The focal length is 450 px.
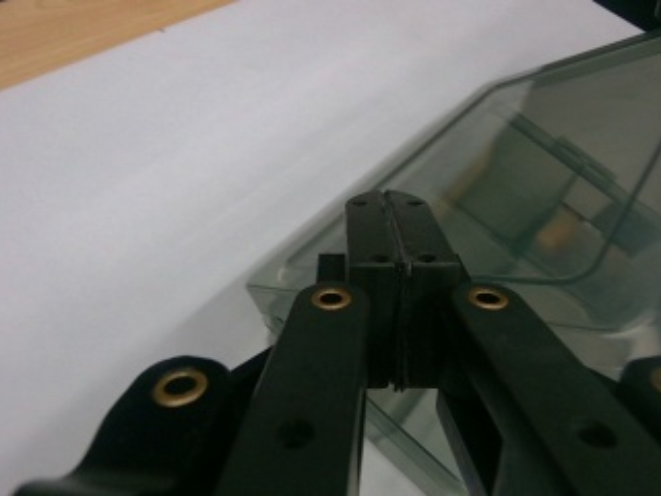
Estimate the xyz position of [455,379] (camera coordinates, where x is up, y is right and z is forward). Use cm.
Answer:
(-2.4, 2.3, 7.9)

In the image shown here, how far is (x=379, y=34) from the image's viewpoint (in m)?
0.354

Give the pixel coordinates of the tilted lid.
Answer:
(575, 176)

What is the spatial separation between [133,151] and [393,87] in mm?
182

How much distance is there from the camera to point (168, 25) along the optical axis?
0.307m

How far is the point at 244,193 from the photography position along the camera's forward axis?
0.249m

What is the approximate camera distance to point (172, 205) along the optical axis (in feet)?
0.773

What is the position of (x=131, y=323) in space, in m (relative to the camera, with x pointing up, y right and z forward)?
(-0.033, -0.087, 0.201)

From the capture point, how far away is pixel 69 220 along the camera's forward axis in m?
0.220

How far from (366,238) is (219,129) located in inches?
7.89

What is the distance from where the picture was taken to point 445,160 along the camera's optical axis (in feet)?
0.960

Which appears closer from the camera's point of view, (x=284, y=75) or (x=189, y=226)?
(x=189, y=226)

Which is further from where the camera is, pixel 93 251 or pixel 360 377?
pixel 93 251

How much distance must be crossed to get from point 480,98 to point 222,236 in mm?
227

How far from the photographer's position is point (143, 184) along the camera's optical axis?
0.238 metres

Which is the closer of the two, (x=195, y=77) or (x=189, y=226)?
(x=189, y=226)

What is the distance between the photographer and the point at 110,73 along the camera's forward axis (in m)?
0.274

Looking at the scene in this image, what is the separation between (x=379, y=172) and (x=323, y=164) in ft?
0.114
